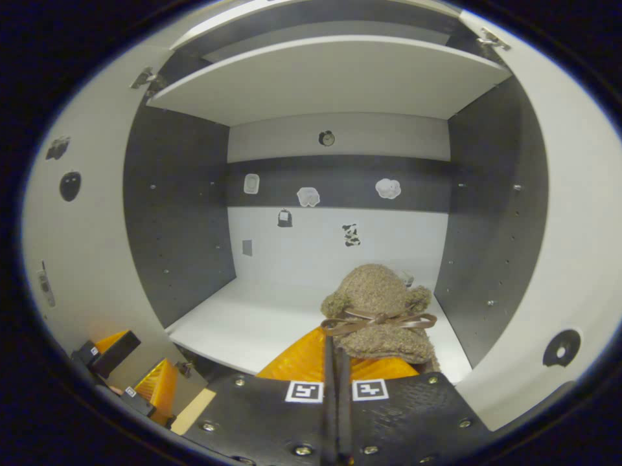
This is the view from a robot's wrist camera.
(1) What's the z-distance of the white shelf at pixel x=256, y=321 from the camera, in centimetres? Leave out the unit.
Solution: 33.8
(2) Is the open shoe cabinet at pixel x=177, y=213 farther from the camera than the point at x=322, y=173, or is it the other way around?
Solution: point at x=322, y=173
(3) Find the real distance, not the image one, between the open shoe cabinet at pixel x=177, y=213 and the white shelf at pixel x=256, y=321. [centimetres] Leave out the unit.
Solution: 26.5
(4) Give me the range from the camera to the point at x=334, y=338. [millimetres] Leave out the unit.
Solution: 110
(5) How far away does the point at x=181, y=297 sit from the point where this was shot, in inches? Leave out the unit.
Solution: 12.9
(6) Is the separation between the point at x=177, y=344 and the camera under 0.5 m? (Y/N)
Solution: Y
